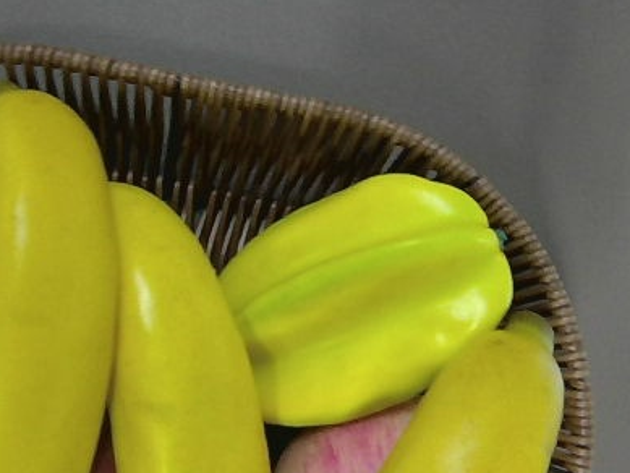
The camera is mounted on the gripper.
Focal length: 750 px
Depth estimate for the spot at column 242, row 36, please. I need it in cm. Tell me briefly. Around 28.8 centimetres.
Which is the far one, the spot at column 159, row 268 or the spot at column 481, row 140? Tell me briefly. The spot at column 481, row 140, I'd say.
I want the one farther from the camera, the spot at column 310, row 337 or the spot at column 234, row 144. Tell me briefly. My answer is the spot at column 234, row 144.
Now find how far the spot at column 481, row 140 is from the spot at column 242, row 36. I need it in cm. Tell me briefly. Best guess: 10.3 centimetres.
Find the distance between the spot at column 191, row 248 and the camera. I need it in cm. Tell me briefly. It's 21.0 centimetres away.
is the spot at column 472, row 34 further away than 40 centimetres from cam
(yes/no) No
